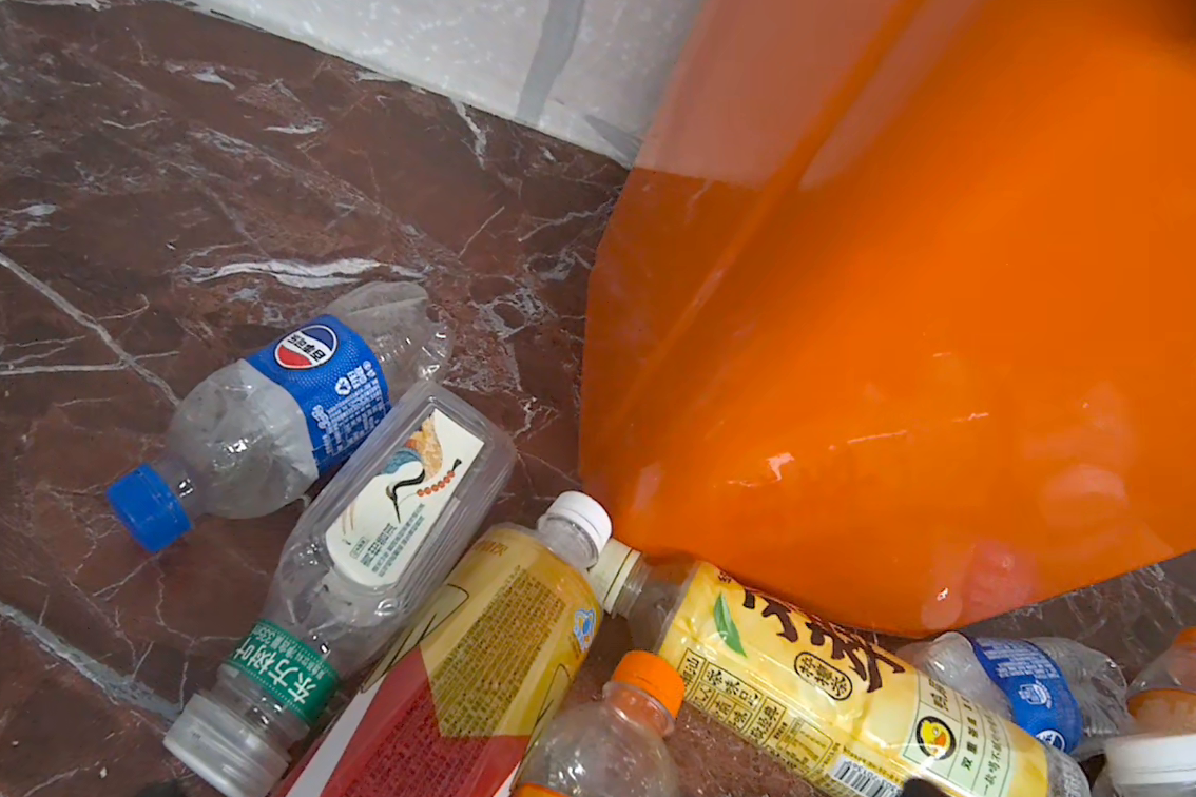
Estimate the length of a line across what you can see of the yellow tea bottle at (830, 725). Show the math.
True size ~ 6.1 cm
Endpoints: (800, 774), (880, 646)
Apparent size = sqrt((880 - 800)**2 + (774 - 646)**2) = 151 px
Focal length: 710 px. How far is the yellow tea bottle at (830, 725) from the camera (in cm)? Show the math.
Depth = focal length * true size / apparent size = 710 * 6.1 / 151 = 28.7 cm
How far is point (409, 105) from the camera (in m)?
0.496
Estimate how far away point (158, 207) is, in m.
0.388
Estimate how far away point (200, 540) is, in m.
0.309
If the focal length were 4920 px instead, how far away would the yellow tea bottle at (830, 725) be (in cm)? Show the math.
Depth = focal length * true size / apparent size = 4920 * 6.1 / 151 = 198.8 cm
